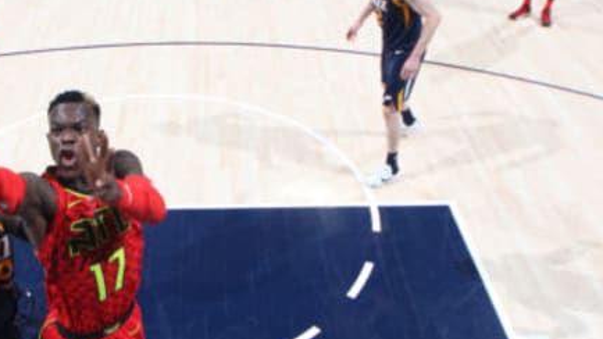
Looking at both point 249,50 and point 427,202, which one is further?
point 249,50

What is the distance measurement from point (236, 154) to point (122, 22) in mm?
2856

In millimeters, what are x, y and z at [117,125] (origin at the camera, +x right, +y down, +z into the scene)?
(-1601, -378, 5760)

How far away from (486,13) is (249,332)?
5427 mm

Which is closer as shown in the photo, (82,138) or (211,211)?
(82,138)

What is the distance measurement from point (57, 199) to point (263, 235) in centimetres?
246

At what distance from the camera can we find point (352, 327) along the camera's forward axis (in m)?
4.13

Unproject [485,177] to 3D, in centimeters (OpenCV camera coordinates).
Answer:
(136, 6, 552)

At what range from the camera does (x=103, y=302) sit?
8.63 ft

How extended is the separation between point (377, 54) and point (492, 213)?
8.22 ft

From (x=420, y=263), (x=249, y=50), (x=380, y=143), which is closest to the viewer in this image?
(x=420, y=263)

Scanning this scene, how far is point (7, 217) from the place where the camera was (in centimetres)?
253

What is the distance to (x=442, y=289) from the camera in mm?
4457

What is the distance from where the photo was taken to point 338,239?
4.77 metres

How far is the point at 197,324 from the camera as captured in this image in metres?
4.04

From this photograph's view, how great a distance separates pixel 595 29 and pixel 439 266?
14.4 ft

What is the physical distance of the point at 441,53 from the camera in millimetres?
7197

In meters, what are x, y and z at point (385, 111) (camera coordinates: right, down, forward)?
(0.57, -0.42, 5.09)

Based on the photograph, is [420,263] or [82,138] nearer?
[82,138]

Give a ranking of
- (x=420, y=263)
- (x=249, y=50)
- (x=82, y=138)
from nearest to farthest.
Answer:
1. (x=82, y=138)
2. (x=420, y=263)
3. (x=249, y=50)

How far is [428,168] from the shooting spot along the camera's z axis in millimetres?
5562

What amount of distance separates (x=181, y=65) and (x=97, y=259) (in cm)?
441

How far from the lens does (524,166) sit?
5.67m
